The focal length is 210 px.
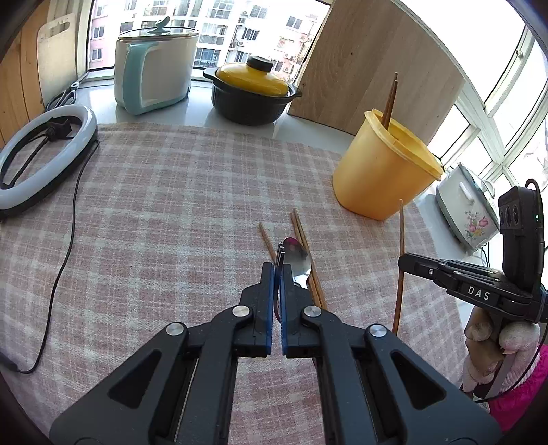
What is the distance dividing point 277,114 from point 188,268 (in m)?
0.327

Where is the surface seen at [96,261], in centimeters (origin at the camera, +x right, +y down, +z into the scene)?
(-18.1, 4.6, 15.3)

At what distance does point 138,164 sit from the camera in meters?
0.236

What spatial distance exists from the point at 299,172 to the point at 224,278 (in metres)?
0.211

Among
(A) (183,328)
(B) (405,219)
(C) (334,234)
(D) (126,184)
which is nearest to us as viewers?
(A) (183,328)

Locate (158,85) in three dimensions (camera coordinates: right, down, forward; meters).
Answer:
(-0.201, -0.226, 0.271)

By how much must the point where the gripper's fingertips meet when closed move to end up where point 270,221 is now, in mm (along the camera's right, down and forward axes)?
(-6, -28, 129)

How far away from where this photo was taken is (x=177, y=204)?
8.91 inches

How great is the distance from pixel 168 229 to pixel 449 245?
0.617 metres

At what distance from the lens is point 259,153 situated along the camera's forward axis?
32.9 centimetres

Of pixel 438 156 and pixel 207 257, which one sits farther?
pixel 438 156

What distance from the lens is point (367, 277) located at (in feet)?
0.857

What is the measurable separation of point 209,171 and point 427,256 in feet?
1.422

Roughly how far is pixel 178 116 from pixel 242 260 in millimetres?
288

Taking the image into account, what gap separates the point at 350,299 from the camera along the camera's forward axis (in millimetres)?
233

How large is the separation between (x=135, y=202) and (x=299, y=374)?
25.8 cm

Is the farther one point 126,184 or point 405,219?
point 405,219

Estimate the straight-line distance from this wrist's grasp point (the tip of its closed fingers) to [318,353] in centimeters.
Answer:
7.2

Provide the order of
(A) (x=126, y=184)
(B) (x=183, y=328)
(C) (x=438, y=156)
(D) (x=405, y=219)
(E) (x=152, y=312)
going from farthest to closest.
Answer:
(C) (x=438, y=156) > (D) (x=405, y=219) > (A) (x=126, y=184) > (E) (x=152, y=312) > (B) (x=183, y=328)

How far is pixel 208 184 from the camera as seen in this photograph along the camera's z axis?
0.259 m

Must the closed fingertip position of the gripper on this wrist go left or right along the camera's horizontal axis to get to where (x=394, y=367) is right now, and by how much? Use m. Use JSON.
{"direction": "right", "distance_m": 0.036}

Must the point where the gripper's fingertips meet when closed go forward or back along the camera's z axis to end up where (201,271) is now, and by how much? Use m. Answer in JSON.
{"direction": "forward", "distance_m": 0.063}

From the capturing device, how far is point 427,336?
0.756ft

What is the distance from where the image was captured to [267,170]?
1.022 ft

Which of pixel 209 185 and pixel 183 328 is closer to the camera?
pixel 183 328

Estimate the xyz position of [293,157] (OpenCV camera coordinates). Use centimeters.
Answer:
(3.1, -10.2, 35.6)

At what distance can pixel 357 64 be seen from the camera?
1.232ft
